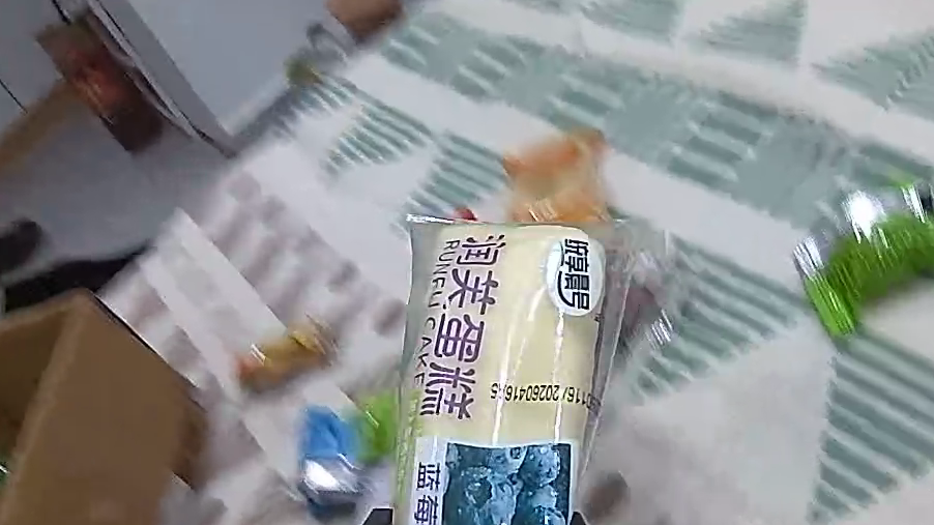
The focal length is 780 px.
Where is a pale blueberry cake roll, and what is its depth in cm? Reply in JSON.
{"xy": [493, 426], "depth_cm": 13.3}
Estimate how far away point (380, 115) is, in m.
0.459
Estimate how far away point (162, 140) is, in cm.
166.5
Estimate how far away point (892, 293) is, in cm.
24.5
